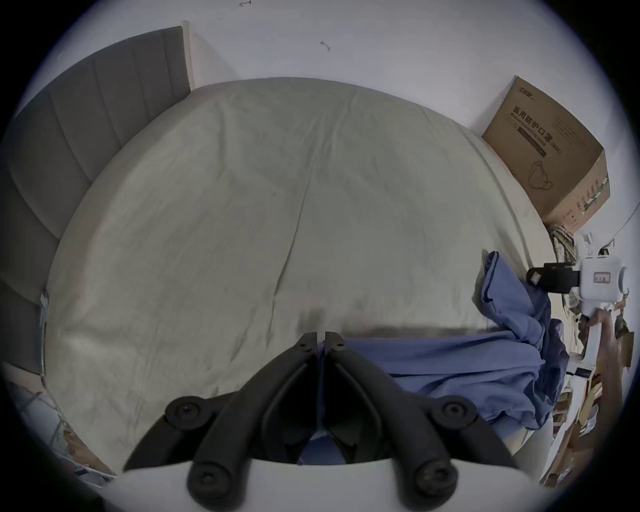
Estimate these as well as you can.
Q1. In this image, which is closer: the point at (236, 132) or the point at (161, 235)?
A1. point at (161, 235)

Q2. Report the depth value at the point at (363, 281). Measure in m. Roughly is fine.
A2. 0.18

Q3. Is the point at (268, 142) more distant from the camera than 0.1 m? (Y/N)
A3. Y

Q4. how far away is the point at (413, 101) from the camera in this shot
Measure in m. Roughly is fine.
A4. 0.60

